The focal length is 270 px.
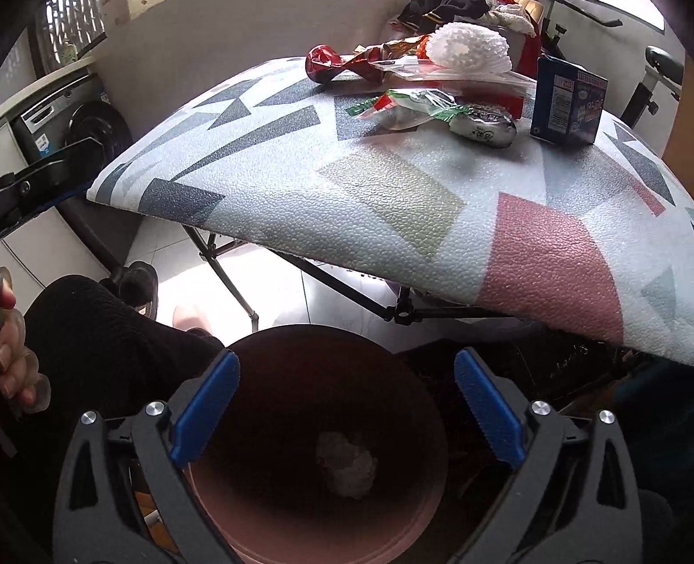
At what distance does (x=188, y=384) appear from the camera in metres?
0.08

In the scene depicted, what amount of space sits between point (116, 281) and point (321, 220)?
1040 mm

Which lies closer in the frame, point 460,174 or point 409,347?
point 460,174

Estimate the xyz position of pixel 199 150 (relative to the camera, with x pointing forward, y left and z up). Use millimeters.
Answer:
(209, 140, 124)

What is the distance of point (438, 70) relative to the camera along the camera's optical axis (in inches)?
7.24

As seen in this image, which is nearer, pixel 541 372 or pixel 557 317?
pixel 557 317

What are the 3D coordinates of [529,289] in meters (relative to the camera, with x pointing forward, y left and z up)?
(0.098, -0.078, -0.004)

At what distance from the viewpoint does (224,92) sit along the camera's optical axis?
37.1cm

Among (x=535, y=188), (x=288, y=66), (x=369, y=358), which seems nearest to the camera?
(x=535, y=188)

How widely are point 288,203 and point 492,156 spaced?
0.443 ft

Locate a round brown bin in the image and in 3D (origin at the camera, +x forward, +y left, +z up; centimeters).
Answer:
(419, 502), at (16.8, -6.1, -18.8)

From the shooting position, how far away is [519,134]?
0.559 ft

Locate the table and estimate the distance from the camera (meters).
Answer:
[392, 206], 0.126 meters

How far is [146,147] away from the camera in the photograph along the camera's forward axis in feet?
0.89

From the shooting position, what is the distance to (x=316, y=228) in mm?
131

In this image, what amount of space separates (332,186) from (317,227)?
0.03 metres

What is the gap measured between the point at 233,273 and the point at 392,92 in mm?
745

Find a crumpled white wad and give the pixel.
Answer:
(347, 465)

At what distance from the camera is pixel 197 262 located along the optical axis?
2.710 ft

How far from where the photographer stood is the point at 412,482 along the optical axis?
7.49 inches
